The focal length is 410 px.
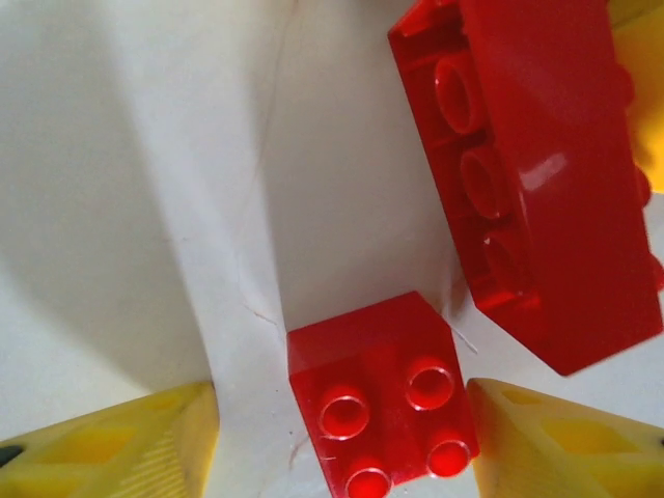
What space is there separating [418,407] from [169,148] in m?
0.067

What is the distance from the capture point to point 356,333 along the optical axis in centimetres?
8.1

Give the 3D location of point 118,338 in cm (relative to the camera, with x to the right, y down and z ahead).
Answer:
(-4.5, 1.9, 8.6)

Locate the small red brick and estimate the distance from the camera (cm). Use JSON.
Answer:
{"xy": [379, 416], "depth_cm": 7.5}

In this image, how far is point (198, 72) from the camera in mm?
76

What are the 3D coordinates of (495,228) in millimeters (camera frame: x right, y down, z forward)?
(31, -4, 77)

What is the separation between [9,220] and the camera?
0.078 m

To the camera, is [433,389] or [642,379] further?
[642,379]

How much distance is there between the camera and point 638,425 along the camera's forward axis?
0.222ft

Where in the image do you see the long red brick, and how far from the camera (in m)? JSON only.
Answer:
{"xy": [529, 176], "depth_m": 0.058}

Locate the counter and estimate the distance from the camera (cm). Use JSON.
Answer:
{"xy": [136, 156], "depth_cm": 7.8}

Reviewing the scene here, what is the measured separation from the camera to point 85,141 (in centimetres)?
7.6

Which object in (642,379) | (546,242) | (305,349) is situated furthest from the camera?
(642,379)

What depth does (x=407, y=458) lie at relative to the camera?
78mm

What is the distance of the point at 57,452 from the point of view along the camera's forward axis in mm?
64

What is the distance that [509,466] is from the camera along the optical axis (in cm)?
6.9

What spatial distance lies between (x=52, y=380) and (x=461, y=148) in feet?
0.319

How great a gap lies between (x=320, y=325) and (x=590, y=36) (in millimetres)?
68

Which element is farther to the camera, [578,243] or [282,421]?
[282,421]

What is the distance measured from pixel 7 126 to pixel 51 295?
1.30 inches
